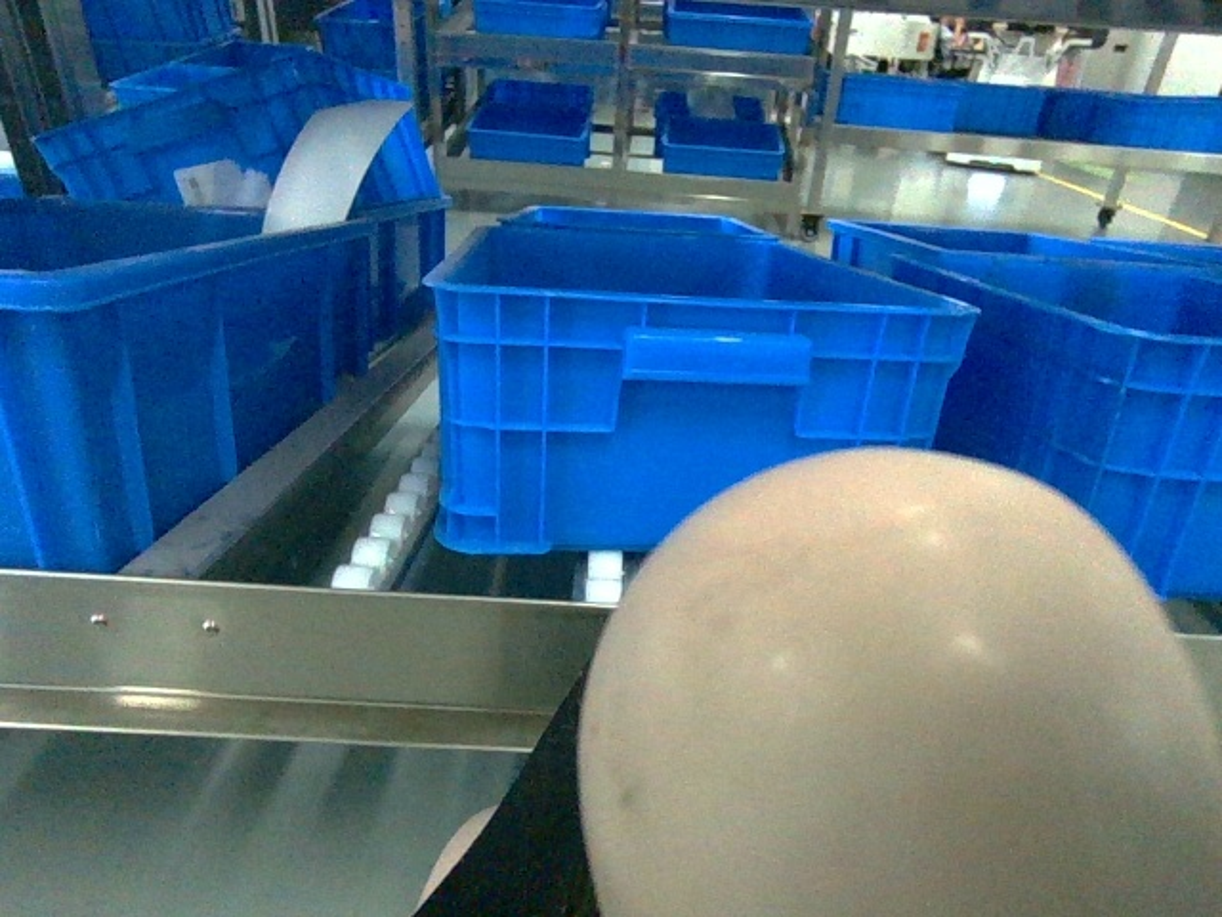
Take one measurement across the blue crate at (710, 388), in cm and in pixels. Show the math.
Actual size: about 30.3 cm
Opposite edges: (442, 388), (944, 388)
Size in the image = 944 - 442 = 502 px
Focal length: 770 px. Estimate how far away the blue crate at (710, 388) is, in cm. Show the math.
Depth = focal length * actual size / size in the image = 770 * 30.3 / 502 = 46.5 cm
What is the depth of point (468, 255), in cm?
57.8
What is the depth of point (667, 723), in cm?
7.4
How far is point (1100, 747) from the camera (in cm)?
6.4
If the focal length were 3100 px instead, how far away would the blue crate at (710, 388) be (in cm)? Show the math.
Depth = focal length * actual size / size in the image = 3100 * 30.3 / 502 = 187.1 cm
